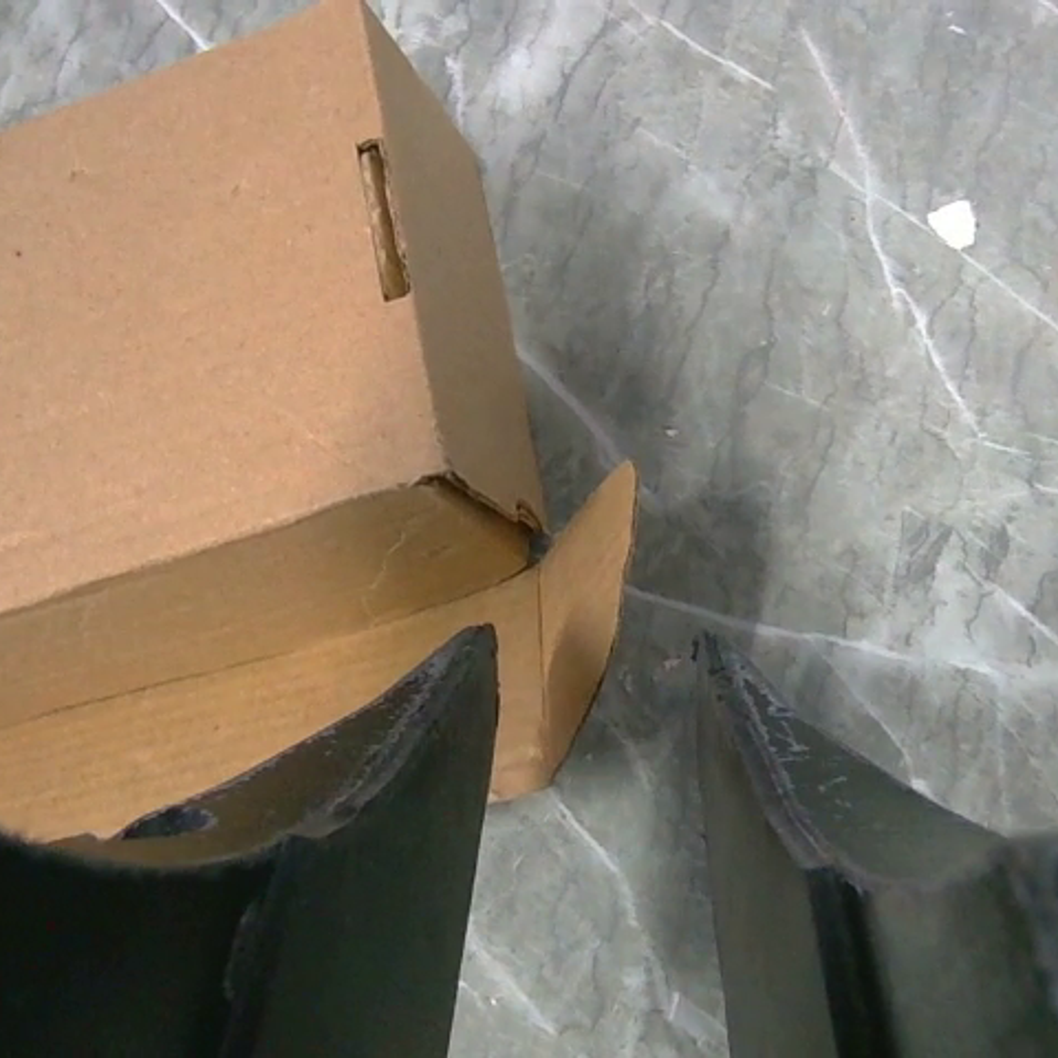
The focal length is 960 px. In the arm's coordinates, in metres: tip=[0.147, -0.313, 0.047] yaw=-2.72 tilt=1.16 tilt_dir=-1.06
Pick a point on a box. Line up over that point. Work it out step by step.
Box: pixel (120, 474)
Going straight down, the gripper lands at: (602, 651)
Offset right in the image ~ -0.074 m
Offset up in the image ~ 0.026 m
Image right, in the arm's axes = (cos(yaw), sin(yaw)) = (cos(-2.72), sin(-2.72)) = (-0.912, -0.409)
Image up, in the arm's axes = (-sin(yaw), cos(yaw)) = (0.409, -0.912)
Move = offset right * image right + offset up * image up = -0.074 * (-0.912, -0.409) + 0.026 * (0.409, -0.912) = (0.078, 0.007) m
Goal = tip + move = (0.147, -0.313) + (0.078, 0.007) = (0.225, -0.306) m
Length of the move = sqrt(0.078**2 + 0.007**2) = 0.078 m
Lined up before moving (within 0.02 m)? 0.078 >= 0.02, so no
